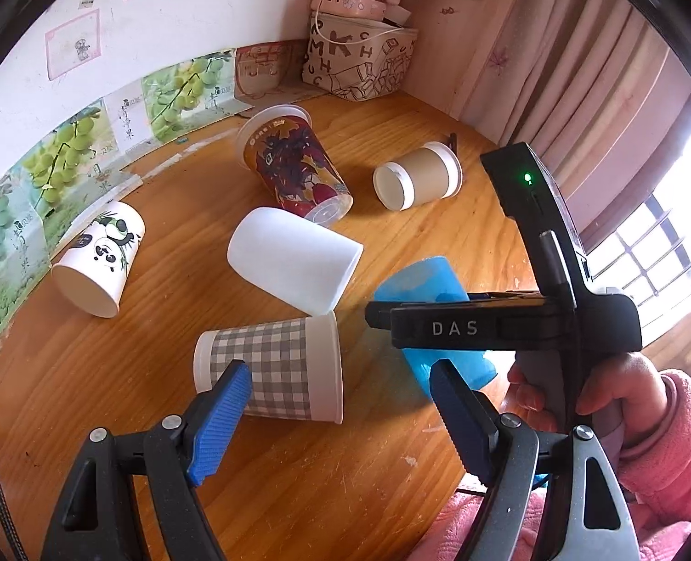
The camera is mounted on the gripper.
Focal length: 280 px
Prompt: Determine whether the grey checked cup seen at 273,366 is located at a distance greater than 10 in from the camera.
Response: No

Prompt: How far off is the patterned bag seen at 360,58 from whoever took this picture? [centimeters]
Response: Looks like 36.4 cm.

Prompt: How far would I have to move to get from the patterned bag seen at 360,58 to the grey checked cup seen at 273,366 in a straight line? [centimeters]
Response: About 47.8 cm, straight-line.

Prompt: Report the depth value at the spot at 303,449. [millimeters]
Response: The depth is 170 mm.

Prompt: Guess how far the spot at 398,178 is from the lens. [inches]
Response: Depth: 10.2 in.

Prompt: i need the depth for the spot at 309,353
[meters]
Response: I'd say 0.142 m.

